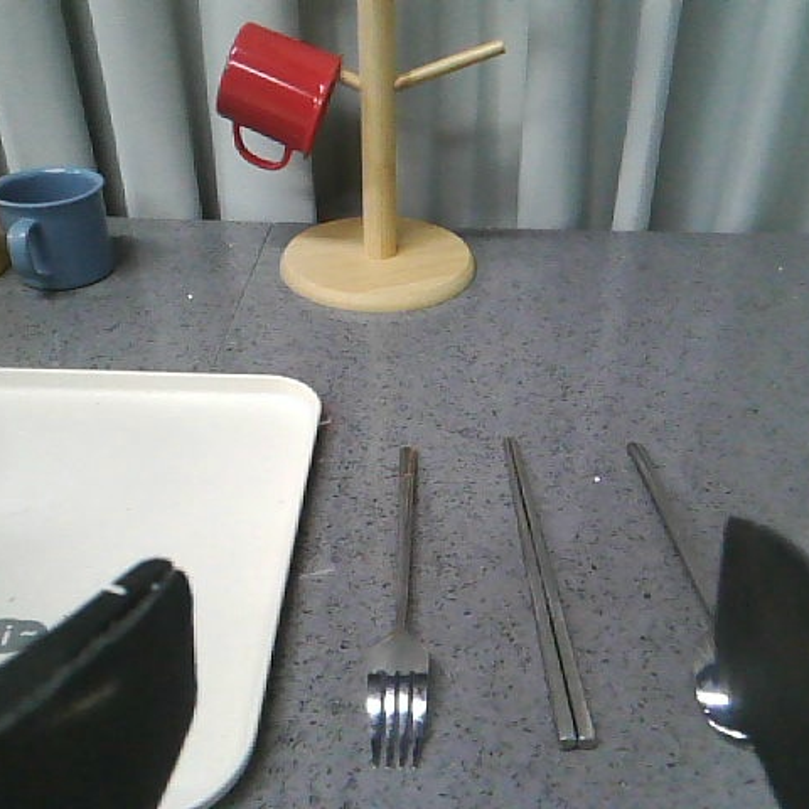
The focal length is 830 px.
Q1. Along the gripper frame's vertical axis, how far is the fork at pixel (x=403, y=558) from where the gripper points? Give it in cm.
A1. Down 14.0 cm

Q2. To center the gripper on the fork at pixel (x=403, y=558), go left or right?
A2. Left

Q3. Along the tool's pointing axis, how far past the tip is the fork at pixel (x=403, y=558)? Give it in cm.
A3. 23.6 cm

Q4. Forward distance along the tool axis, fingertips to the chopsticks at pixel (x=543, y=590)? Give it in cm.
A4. 22.0 cm

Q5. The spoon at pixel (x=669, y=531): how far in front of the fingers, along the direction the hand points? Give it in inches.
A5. 10.3 in

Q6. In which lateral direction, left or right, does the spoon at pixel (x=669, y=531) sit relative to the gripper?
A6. Right

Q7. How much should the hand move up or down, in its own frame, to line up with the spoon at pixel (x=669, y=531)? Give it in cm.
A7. Down 14.1 cm

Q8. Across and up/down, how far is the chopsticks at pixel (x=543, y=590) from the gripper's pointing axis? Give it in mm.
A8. Right 40 mm, down 147 mm

